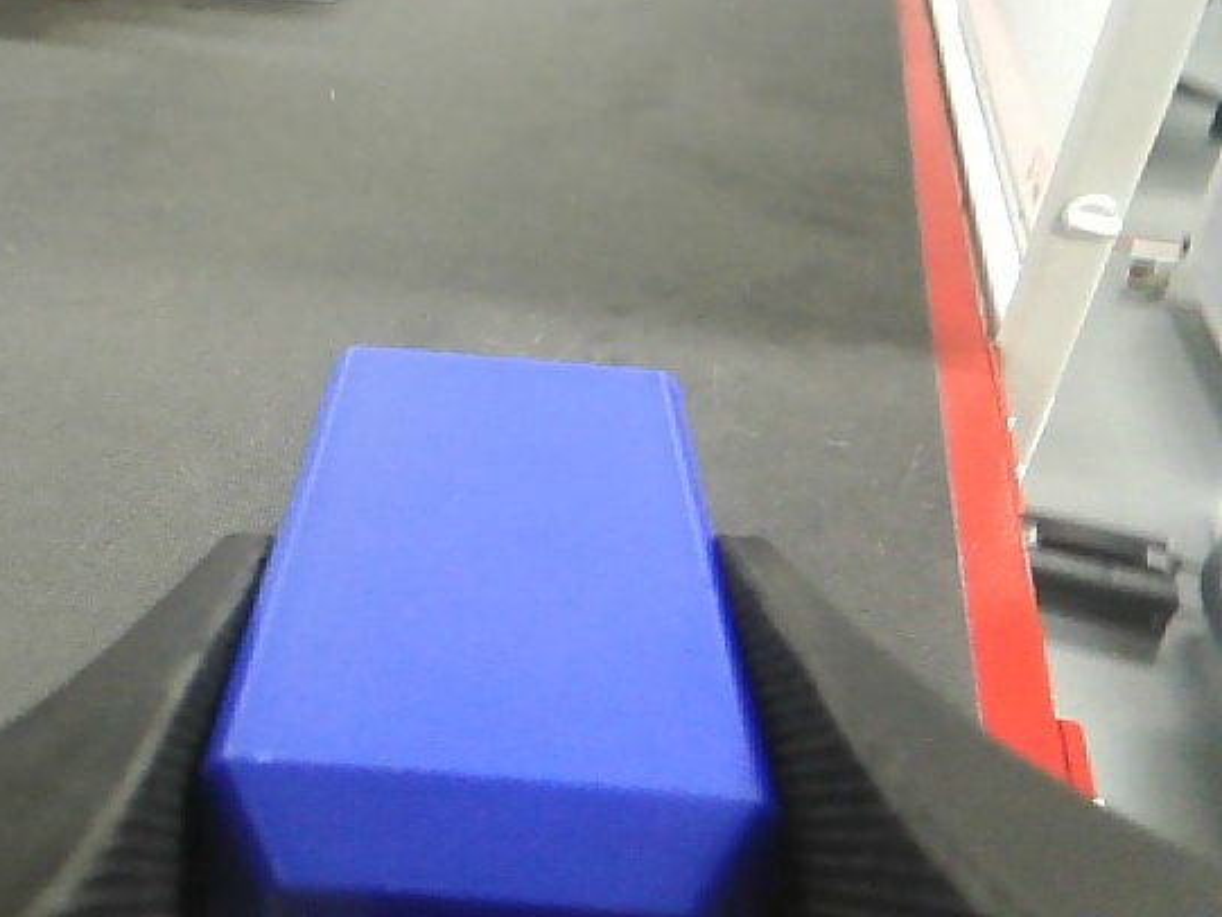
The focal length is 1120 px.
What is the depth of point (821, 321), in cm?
65.4
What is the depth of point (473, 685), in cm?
9.5
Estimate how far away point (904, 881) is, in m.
0.07
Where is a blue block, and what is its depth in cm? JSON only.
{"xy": [486, 708], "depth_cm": 9.3}
